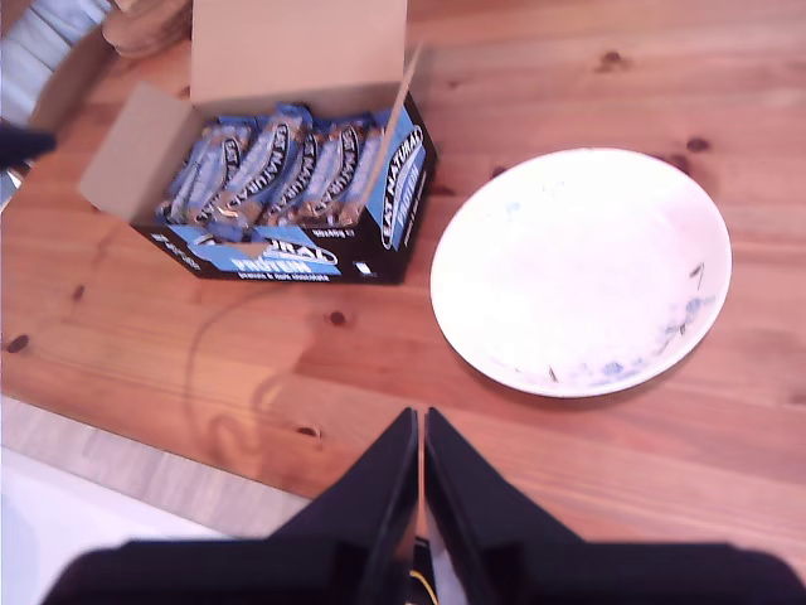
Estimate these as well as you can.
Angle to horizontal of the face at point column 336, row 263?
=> About 88 degrees
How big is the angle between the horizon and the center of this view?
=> About 53 degrees
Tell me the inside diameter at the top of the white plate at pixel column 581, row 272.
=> About 7.1 inches
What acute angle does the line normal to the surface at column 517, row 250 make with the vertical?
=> About 3 degrees
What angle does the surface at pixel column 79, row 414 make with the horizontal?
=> About 0 degrees
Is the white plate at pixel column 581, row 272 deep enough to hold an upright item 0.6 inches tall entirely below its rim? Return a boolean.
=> True
